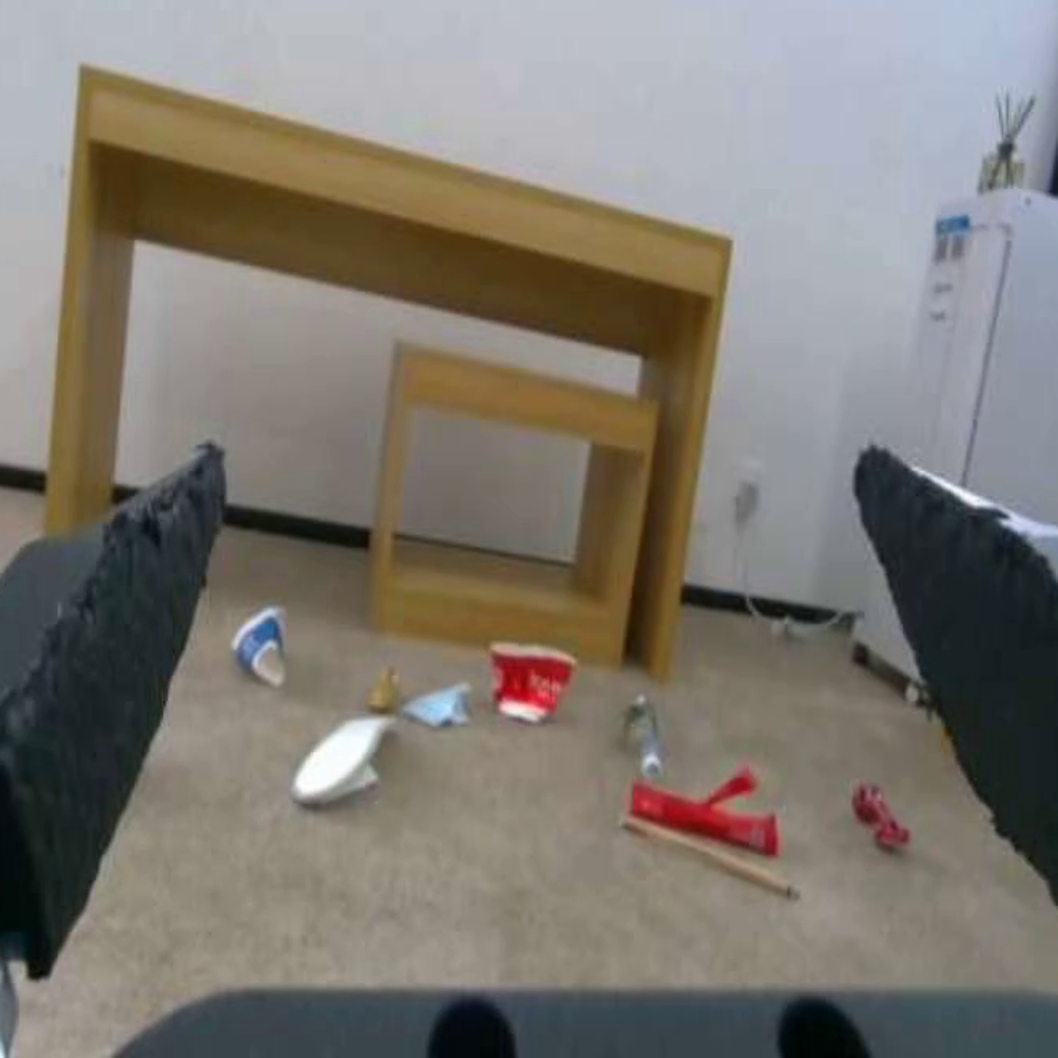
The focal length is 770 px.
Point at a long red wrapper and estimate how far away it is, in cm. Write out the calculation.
Pixel: (681, 813)
Opposite edges: (631, 800), (778, 836)
Span in pixels = √((778 − 631)² + (836 − 800)²) = 151 px
True span ≈ 22.4 cm
Depth = focal length × true span / span in pixels = 770 × 22.4 / 151 = 114.2 cm
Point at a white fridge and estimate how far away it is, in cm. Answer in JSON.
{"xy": [1026, 408], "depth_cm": 186.5}
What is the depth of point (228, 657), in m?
1.404
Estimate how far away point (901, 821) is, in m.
1.349
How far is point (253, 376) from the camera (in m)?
2.132
